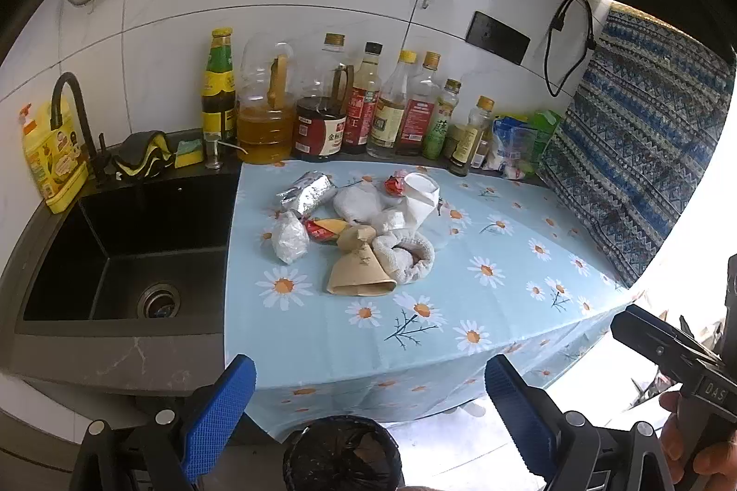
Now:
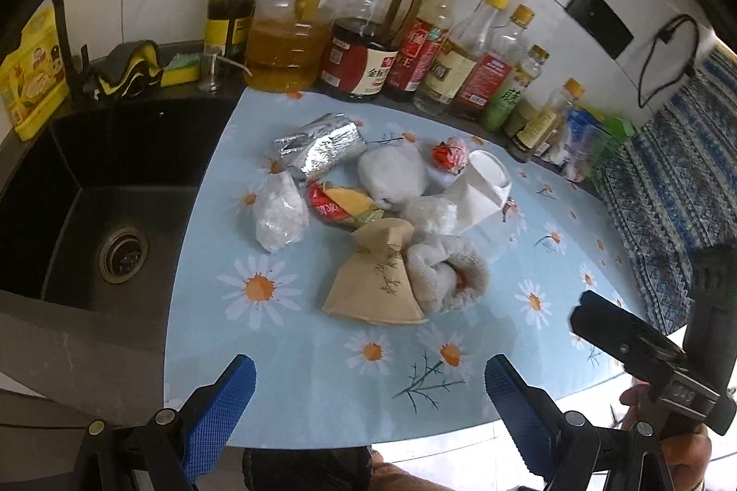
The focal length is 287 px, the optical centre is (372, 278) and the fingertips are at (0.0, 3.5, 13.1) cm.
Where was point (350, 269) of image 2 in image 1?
[340, 262]
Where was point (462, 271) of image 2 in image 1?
[414, 251]
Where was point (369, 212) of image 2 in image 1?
[346, 228]
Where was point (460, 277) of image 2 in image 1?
[414, 256]
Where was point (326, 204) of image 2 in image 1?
[317, 230]
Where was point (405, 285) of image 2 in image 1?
[374, 261]
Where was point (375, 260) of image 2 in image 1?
[353, 252]
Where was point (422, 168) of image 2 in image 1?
[378, 196]
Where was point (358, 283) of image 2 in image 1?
[346, 266]
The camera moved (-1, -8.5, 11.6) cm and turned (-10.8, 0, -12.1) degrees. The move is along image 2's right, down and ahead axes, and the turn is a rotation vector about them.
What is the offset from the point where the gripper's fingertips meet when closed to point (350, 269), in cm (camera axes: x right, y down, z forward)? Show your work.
In image 1: (340, 262)
Lens distortion: small
Corrected for the turn = (340, 262) rotated by (10.8, 0, 12.1) degrees = (349, 200)
Shift in y = 200 - 269 = -69 px
Pixels from centre = 200 - 278 = -78 px
Depth = (focal length * move down - pixels from centre * move ahead) / shift = (287 * (-8.5) - (-78) * 11.6) / (-69) = (-2439.5 - (-904.8)) / (-69) = -1534.7 / (-69) = 22.2 cm
Right of the camera = (x - centre x) * depth / focal length = (350 - 372) * 22.2 / 287 = -1.7 cm
Down from the camera = (y - centre y) * depth / focal length = (269 - 278) * 22.2 / 287 = -0.7 cm
From the fingertips = (right, down, depth) - fingertips = (-1.7, -0.7, 22.2) - (0.0, 3.5, 13.1) = (-1.7, -4.2, 9.1) cm
Is that point where the fingertips would close? no
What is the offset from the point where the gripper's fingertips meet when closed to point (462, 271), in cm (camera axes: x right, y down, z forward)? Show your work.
In image 1: (414, 251)
Lens distortion: small
Corrected for the turn = (414, 251) rotated by (10.8, 0, 12.1) degrees = (426, 205)
Shift in y = 205 - 271 = -66 px
Pixels from centre = 205 - 278 = -73 px
Depth = (focal length * move down - pixels from centre * move ahead) / shift = (287 * (-8.5) - (-73) * 11.6) / (-66) = (-2439.5 - (-846.8)) / (-66) = -1592.7 / (-66) = 24.1 cm
Right of the camera ~ 7.8 cm
Down from the camera ~ -0.6 cm
From the fingertips = (right, down, depth) - fingertips = (7.8, -0.6, 24.1) - (0.0, 3.5, 13.1) = (7.8, -4.1, 11.0) cm
Is that point where the fingertips would close? no
